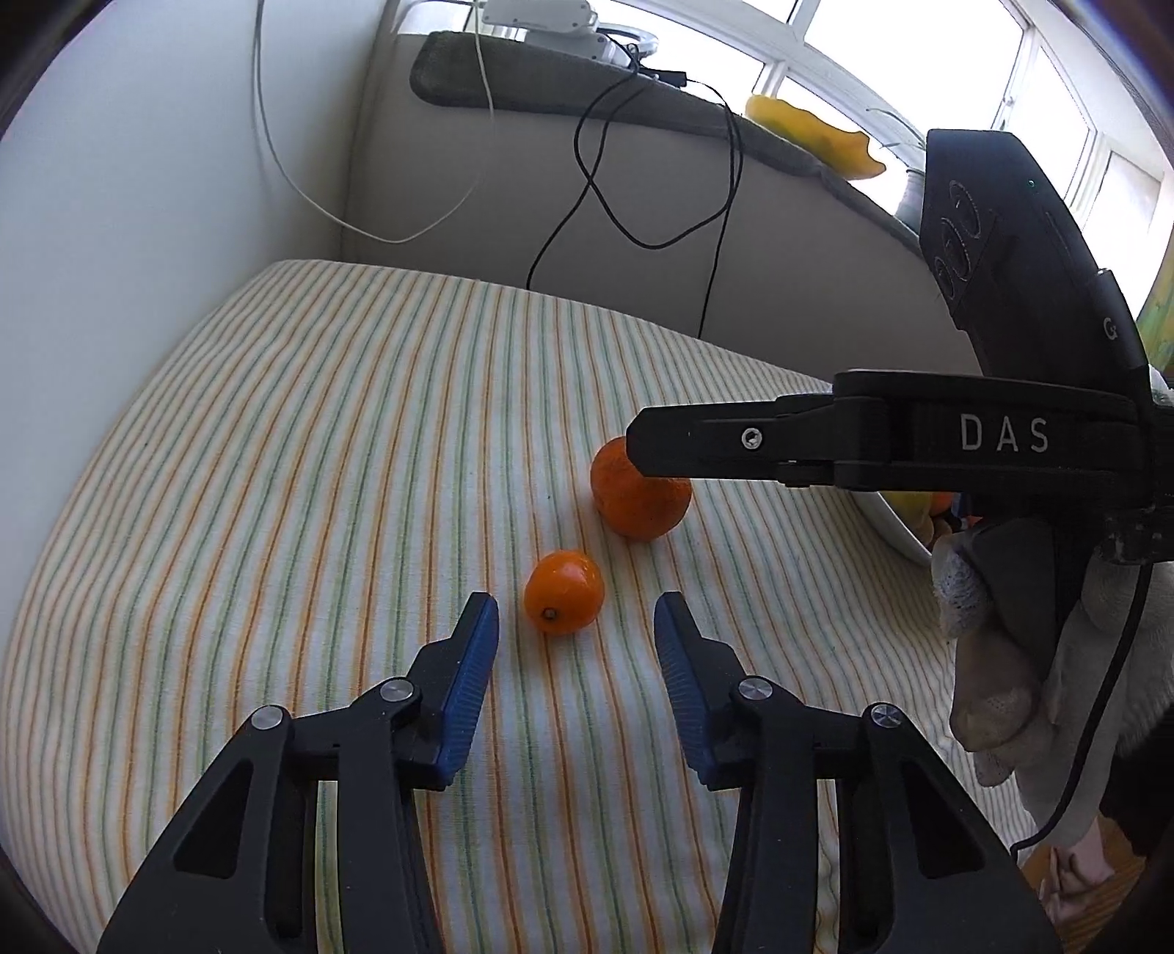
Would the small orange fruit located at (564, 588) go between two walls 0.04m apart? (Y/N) Y
